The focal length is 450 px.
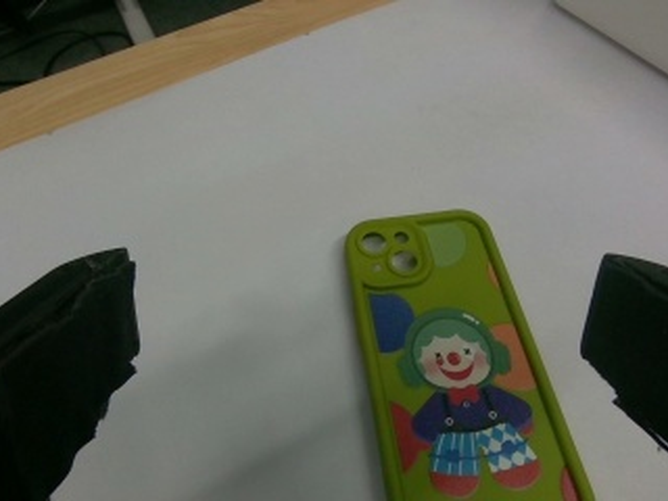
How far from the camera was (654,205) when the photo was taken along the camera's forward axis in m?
0.254

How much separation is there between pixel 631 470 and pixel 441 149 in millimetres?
186

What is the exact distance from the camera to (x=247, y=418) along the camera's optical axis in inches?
7.81

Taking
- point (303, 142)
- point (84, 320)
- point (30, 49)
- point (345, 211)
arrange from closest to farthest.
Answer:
point (84, 320), point (345, 211), point (303, 142), point (30, 49)

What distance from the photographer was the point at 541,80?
1.020ft

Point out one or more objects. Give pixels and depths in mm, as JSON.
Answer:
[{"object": "case", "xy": [458, 366], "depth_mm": 198}]

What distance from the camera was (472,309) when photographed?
212 mm

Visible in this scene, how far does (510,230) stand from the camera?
24.7 centimetres

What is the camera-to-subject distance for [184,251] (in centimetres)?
24.5

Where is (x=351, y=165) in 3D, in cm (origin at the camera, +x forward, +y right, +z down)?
(27.4, 1.0, -5.1)

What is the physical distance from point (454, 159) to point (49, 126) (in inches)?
11.47

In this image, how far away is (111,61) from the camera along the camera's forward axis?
14.59 inches

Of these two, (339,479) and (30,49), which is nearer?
(339,479)

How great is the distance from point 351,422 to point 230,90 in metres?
0.235

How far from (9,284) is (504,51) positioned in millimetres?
350

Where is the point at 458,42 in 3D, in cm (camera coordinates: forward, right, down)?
(33.6, 9.1, -15.3)

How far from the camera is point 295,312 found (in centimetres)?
22.5

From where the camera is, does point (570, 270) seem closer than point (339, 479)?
No
